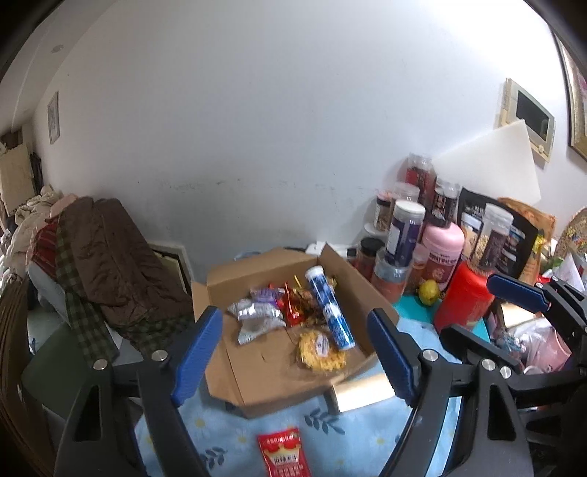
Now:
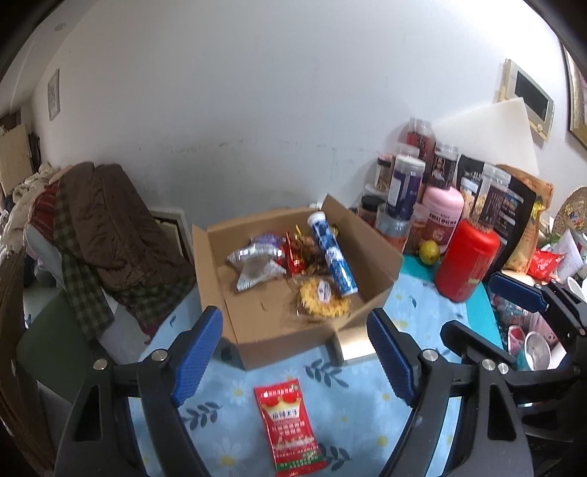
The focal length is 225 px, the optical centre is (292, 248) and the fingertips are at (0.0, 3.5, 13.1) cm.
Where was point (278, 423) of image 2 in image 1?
[279, 467]
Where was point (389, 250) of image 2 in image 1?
[386, 305]
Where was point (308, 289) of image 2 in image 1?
[307, 343]
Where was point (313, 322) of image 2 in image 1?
[312, 375]
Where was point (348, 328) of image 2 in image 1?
[345, 381]
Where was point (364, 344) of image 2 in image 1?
[361, 391]
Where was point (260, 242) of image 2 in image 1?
[259, 301]
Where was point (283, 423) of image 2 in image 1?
[283, 467]
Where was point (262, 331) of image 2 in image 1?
[263, 382]
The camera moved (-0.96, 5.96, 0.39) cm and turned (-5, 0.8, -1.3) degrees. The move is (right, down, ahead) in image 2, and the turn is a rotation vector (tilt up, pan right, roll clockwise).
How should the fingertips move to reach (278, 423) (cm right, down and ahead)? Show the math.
Same point in image 1: (279, 467)
Lens distortion: too large to triangulate
Depth: about 20.9 cm
Right of the camera: about -1.7 cm
Down from the camera: about 21.1 cm
From the fingertips = (right, down, depth) - fingertips = (-1.7, 21.1, 20.9) - (0.0, 3.5, 13.1) = (-1.7, 17.6, 7.8) cm
Between the fingers? no
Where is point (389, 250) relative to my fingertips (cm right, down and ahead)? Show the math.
Same point in image 1: (386, 305)
Lens distortion: too large to triangulate
Depth: about 31.0 cm
Right of the camera: about 14.3 cm
Down from the camera: about 0.4 cm
From the fingertips = (right, down, depth) - fingertips = (14.3, 0.4, 31.0) - (0.0, 3.5, 13.1) = (14.3, -3.1, 17.9) cm
Between the fingers? no
